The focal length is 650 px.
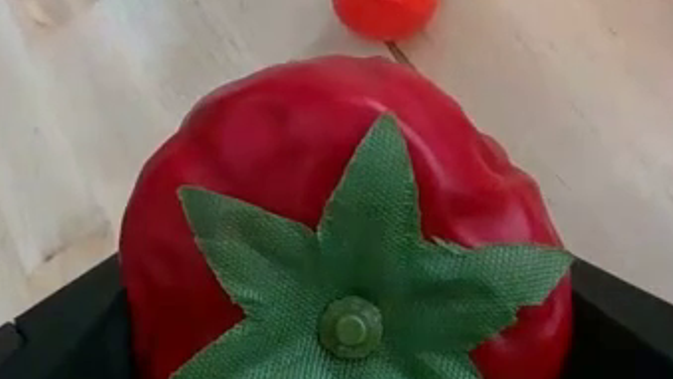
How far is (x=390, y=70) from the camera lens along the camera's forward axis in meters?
0.084

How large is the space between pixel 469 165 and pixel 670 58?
7.10 inches

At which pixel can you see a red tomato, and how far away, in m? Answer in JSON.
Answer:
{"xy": [346, 209], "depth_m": 0.075}

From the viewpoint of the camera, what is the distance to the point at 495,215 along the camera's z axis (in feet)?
0.256

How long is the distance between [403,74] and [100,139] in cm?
21.3

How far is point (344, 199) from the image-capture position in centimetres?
7.5

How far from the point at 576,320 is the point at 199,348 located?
0.048m

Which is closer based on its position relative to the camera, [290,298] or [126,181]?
[290,298]

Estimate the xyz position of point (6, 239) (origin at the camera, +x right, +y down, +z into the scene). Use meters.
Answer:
(-0.142, 0.021, 0.266)

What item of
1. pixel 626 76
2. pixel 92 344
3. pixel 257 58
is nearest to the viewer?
pixel 92 344

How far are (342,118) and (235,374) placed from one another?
3.3cm

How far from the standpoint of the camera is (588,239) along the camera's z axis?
0.719 ft

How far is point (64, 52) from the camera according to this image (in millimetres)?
280

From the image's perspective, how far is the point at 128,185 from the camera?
0.259m

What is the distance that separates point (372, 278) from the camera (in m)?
0.076

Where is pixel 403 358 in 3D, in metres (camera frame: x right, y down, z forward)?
(0.008, 0.020, 0.077)

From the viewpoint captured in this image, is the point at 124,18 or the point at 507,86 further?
the point at 124,18

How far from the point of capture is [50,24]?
0.285 m
